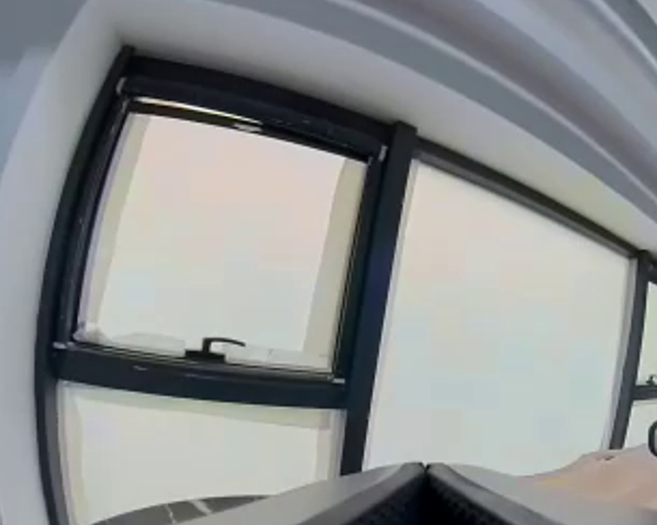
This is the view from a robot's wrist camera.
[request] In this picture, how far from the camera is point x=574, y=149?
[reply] 90.7 centimetres
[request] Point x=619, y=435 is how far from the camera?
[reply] 115.0 centimetres
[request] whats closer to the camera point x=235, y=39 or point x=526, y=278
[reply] point x=235, y=39
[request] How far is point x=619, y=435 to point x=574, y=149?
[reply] 158.4 centimetres
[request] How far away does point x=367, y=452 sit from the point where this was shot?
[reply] 94.4 centimetres
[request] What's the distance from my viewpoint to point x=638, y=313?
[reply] 128.7 centimetres
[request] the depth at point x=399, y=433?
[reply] 101.7 centimetres
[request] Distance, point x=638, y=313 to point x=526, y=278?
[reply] 92.7 centimetres
